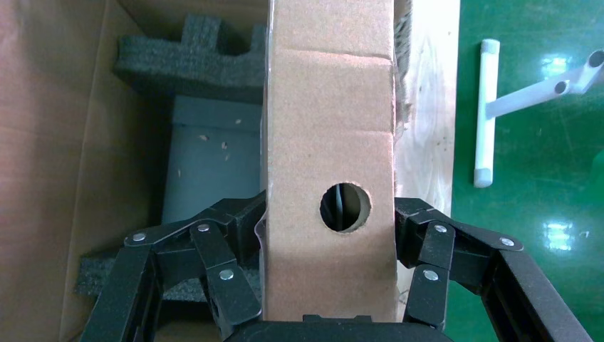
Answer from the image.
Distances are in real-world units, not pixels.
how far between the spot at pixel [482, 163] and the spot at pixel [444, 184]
174 mm
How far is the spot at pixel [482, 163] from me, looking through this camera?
1167 mm
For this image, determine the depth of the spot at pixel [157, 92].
439 mm
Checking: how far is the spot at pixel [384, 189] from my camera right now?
120 mm
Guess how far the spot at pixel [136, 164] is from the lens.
454 mm
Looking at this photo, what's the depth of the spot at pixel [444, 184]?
1149 mm
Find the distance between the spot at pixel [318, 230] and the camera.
115 mm
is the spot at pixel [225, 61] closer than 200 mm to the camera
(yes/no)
No
